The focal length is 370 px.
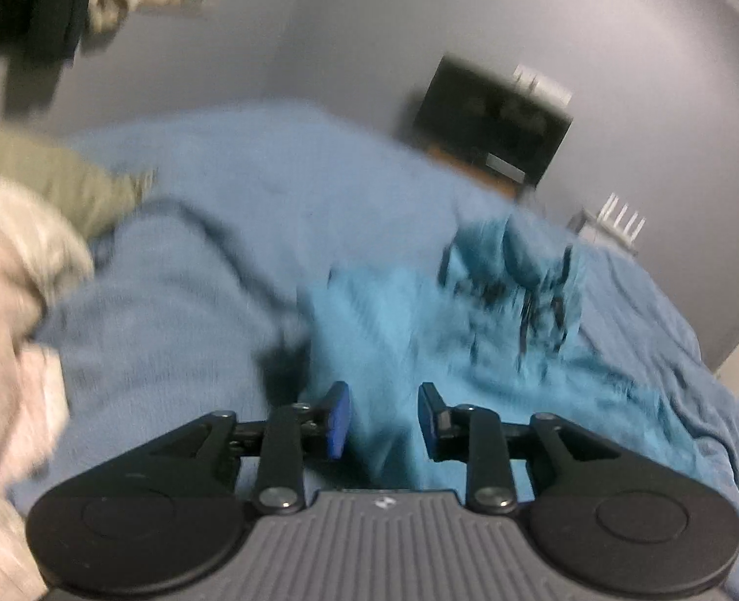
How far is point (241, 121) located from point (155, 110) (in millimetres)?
1268

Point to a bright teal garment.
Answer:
(415, 329)

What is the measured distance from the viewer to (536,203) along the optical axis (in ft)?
7.226

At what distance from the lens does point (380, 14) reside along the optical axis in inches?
76.17

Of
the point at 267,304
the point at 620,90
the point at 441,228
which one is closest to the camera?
the point at 267,304

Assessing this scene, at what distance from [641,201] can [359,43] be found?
2221 millimetres

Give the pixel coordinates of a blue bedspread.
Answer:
(205, 280)

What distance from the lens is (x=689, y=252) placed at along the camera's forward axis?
1900mm

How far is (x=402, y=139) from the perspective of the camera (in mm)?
2309

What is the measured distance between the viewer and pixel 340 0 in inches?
76.59

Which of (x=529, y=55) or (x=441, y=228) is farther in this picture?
(x=529, y=55)

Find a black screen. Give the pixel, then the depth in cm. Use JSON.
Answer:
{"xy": [494, 118], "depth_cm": 187.9}

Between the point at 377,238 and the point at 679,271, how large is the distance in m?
2.661

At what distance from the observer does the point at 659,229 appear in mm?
1943

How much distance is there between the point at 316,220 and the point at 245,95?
228.4cm

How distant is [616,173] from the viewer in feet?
6.299

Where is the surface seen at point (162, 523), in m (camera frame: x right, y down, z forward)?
(-0.040, 0.041, 0.051)

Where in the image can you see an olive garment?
(58, 172)

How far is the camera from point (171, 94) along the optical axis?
5.345ft

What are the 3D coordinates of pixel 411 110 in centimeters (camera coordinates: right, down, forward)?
(26.6, -126.7, 220.0)

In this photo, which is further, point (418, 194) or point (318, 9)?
point (318, 9)
